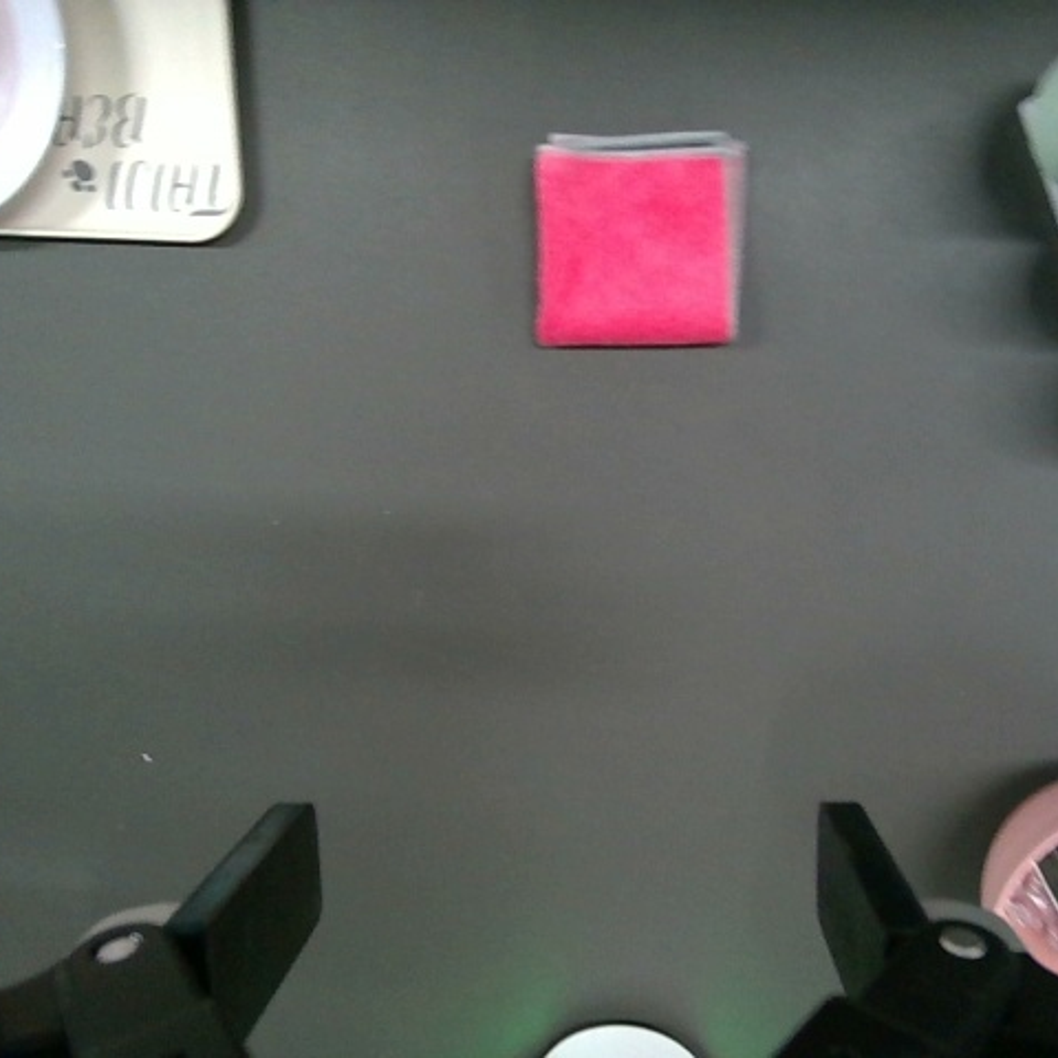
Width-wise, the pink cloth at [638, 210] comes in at 11.9 centimeters.
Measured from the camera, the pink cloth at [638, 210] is 50.0 centimeters away.
